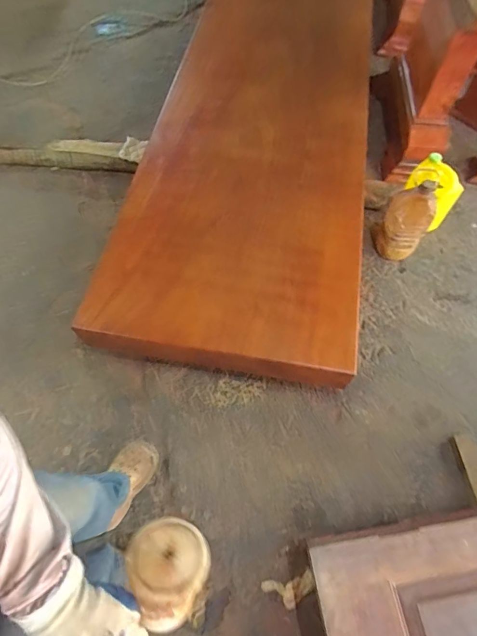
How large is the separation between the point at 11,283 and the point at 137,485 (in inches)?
39.36

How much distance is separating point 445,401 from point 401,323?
1.044ft

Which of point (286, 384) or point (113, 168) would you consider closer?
point (286, 384)

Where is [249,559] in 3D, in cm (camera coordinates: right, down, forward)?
(3.2, 70.3, 112.3)

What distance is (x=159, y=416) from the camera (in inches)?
51.88

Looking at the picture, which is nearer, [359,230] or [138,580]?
[138,580]

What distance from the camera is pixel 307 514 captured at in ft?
3.893

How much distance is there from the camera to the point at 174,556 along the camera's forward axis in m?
0.442

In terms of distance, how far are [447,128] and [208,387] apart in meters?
1.457

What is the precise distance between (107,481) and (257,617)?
21.85 inches

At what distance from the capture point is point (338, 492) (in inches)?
47.89

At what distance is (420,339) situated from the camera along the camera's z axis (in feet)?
4.727

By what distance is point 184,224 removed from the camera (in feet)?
4.643

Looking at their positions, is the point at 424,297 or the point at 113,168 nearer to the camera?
the point at 424,297

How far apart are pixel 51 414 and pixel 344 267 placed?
1.115 metres

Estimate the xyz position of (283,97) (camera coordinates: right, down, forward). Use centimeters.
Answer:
(20.6, -100.8, 176.1)

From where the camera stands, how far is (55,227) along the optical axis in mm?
1727

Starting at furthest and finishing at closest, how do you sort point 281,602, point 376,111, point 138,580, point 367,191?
point 376,111
point 367,191
point 281,602
point 138,580

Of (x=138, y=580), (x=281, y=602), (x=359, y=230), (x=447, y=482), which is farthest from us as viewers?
(x=359, y=230)

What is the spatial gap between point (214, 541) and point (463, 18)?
6.422ft

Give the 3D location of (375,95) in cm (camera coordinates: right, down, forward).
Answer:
(73.0, -119.1, 205.9)

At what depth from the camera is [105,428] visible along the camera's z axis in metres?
1.286

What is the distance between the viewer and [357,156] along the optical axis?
1514 mm
